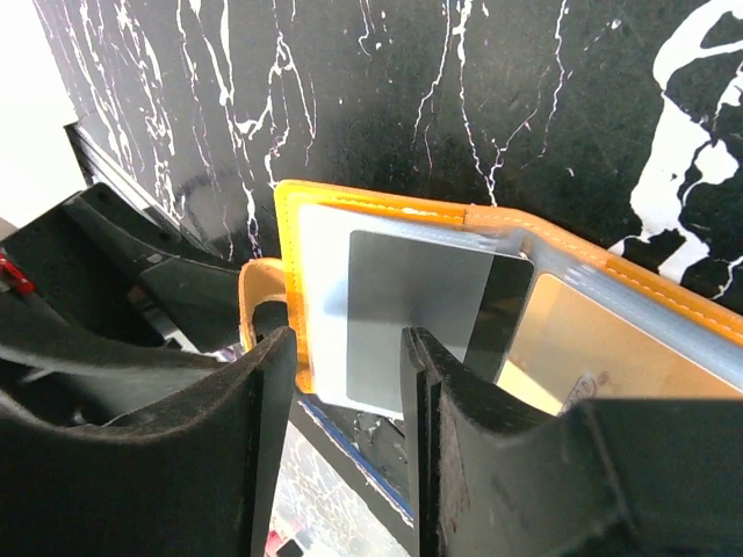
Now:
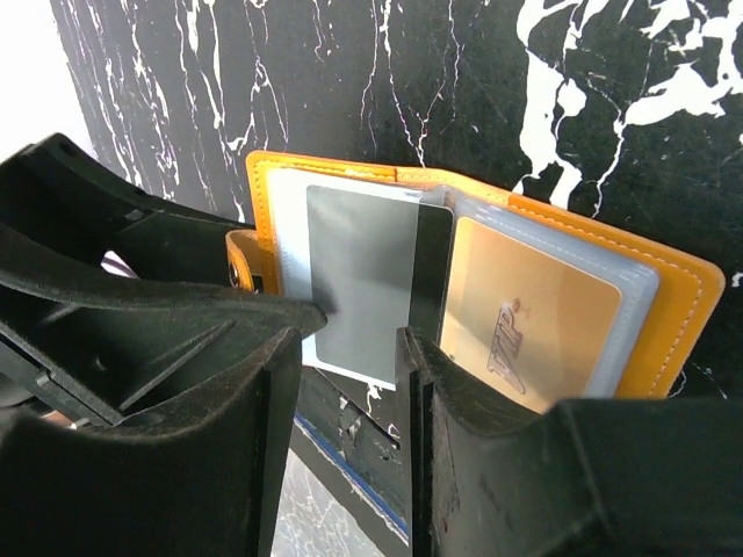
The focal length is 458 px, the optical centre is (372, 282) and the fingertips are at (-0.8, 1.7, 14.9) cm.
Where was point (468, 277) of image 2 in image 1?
[543, 336]
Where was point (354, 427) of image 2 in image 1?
[373, 428]
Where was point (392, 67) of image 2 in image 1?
[465, 80]
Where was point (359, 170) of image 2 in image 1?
[419, 207]
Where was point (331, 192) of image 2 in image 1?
[382, 237]
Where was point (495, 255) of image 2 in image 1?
[581, 322]
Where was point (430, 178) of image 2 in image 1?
[503, 218]
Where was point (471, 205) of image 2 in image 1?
[559, 263]
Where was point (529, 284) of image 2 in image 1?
[621, 360]
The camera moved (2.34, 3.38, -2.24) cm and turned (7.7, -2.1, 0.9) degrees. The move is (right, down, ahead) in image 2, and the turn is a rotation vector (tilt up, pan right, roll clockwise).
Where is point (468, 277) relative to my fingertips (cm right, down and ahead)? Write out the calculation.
In image 1: (543, 336)
Lens distortion: small
Corrected for the turn = (543, 336) rotated by (-7.7, 2.1, -0.9) degrees = (568, 398)
Shift in y = 398 − 277 = 121 px
Pixels from centre = 398 − 282 = 116 px
Depth = (focal length × move down − pixels from centre × move ahead) ÷ shift = (458 × 3.38 − 116 × (-2.24)) ÷ 121 = (1548.04 − (-259.84)) ÷ 121 = 1807.88 ÷ 121 = 14.9 cm
Right of the camera = (x − centre x) × depth ÷ focal length = (468 − 372) × 14.9 ÷ 458 = 3.1 cm
Down from the camera = (y − centre y) × depth ÷ focal length = (277 − 282) × 14.9 ÷ 458 = -0.2 cm
Offset = (right, down, depth) − fingertips = (3.1, -0.2, 14.9) − (-0.8, 1.7, 14.9) = (3.9, -1.9, 0.0) cm
Would closing now pinch that exact spot? maybe
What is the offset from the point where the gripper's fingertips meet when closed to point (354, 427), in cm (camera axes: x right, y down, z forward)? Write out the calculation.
In image 1: (373, 428)
Lens distortion: small
Corrected for the turn = (373, 428) rotated by (-7.7, 2.1, -0.9) degrees = (393, 499)
Shift in y = 499 − 427 = 72 px
Pixels from centre = 499 − 282 = 217 px
Depth = (focal length × move down − pixels from centre × move ahead) ÷ shift = (458 × 3.38 − 217 × (-2.24)) ÷ 72 = (1548.04 − (-486.08)) ÷ 72 = 2034.12 ÷ 72 = 28.3 cm
Right of the camera = (x − centre x) × depth ÷ focal length = (354 − 372) × 28.3 ÷ 458 = -1.1 cm
Down from the camera = (y − centre y) × depth ÷ focal length = (427 − 282) × 28.3 ÷ 458 = 9.0 cm
Offset = (right, down, depth) − fingertips = (-1.1, 9.0, 28.3) − (-0.8, 1.7, 14.9) = (-0.3, 7.3, 13.4) cm
Would closing now pinch that exact spot? no
